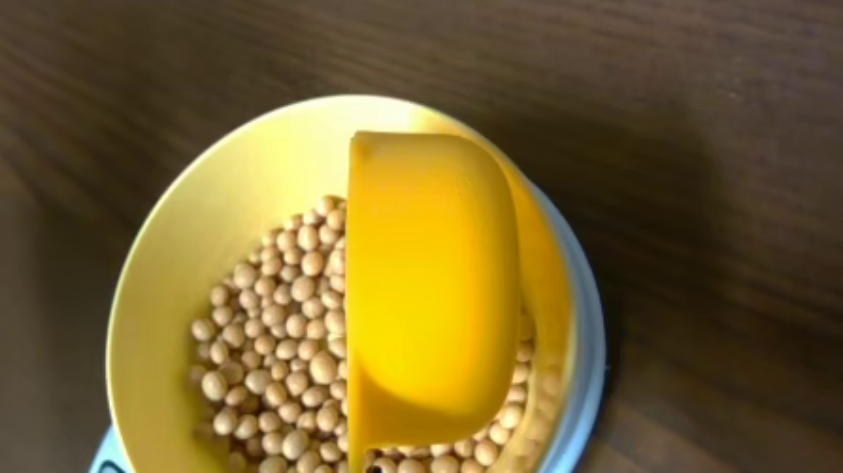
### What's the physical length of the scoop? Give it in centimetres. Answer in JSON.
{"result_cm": 5.9}

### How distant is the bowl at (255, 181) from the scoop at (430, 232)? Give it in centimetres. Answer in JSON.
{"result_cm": 8.4}

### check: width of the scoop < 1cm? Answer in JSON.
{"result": false}

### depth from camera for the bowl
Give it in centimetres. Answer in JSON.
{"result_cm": 17.7}

